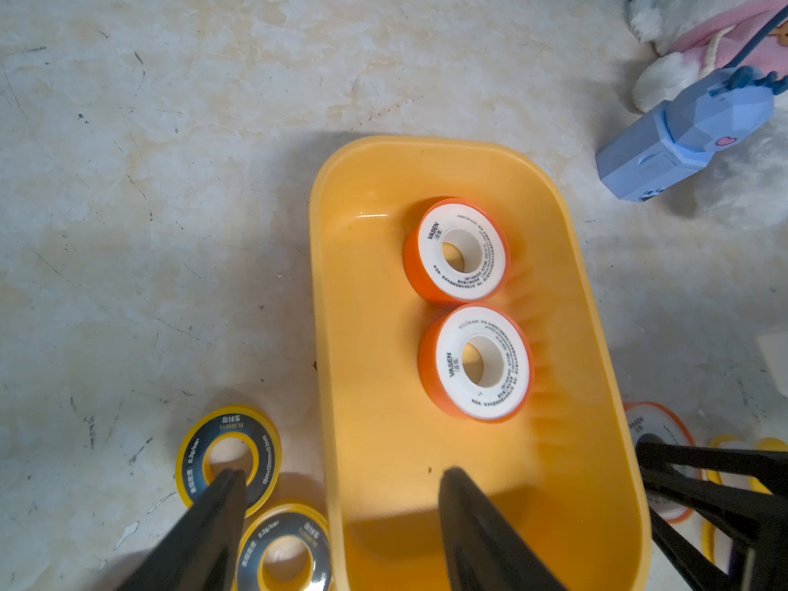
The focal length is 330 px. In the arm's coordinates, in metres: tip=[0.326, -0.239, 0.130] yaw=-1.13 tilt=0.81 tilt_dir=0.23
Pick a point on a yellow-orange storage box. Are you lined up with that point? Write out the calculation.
Yellow-orange storage box: pixel (350, 286)
Where the gripper would land if it went straight down: (326, 459)
Gap right in the picture ≈ 0.023 m
Gap up in the picture ≈ 0.095 m
Picture right, in the arm's axes = (cos(yaw), sin(yaw)) = (cos(-1.13), sin(-1.13)) = (0.427, -0.904)
Picture up, in the arm's axes = (-sin(yaw), cos(yaw)) = (0.904, 0.427)
Move = gap right · picture right + gap up · picture up = 0.023 · (0.427, -0.904) + 0.095 · (0.904, 0.427) = (0.096, 0.020) m
Goal = tip + move = (0.326, -0.239) + (0.096, 0.020) = (0.422, -0.219) m
Distance to move = √(0.096² + 0.020²) = 0.098 m
Lined up (within 0.02 m)? 0.098 ≥ 0.02, so no
